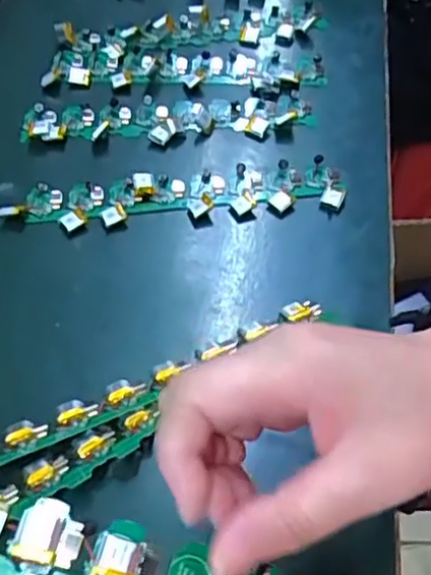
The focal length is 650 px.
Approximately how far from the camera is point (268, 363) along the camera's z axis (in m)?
0.220

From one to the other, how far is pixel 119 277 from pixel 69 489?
15.1 cm

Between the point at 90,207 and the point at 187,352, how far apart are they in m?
0.137

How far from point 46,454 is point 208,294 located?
5.61 inches

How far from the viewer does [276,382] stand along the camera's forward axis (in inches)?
8.56

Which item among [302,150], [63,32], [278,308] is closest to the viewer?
[278,308]

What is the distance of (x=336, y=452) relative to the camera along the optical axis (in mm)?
218

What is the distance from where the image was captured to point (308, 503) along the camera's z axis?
0.702ft

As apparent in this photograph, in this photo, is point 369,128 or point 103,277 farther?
point 369,128

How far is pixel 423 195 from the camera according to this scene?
3.076 feet

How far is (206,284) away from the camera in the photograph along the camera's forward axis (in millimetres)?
424

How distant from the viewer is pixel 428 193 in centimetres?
93.6

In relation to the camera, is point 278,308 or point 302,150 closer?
point 278,308

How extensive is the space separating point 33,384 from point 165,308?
92mm

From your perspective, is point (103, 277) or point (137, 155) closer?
point (103, 277)

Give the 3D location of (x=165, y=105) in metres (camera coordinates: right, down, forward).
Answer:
(-0.039, -0.140, 0.528)

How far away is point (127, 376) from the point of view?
37.3 centimetres

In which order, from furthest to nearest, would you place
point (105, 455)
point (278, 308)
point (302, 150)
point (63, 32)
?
point (63, 32), point (302, 150), point (278, 308), point (105, 455)

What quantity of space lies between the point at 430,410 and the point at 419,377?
0.040 feet

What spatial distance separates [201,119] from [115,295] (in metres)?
0.168

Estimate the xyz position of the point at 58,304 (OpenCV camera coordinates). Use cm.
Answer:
(-9.8, 1.2, 41.1)

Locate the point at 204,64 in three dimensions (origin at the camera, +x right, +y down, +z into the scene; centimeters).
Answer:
(-0.8, -18.1, 55.5)

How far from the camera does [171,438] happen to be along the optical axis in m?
0.218
